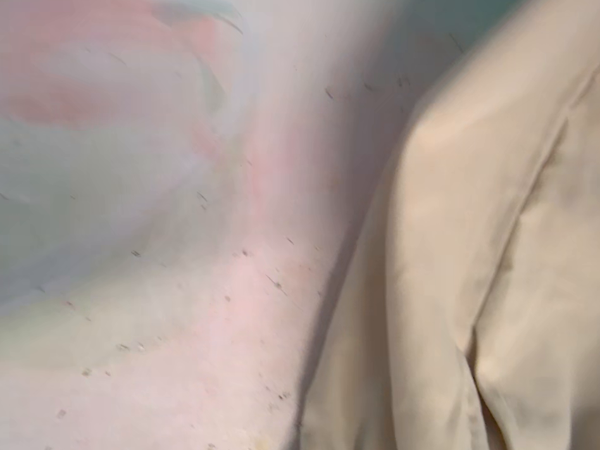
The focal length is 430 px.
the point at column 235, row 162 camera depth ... 26.5 cm
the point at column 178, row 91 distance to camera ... 26.2 cm
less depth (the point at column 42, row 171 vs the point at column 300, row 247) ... the point at column 42, row 171
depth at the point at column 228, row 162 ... 26.3 cm
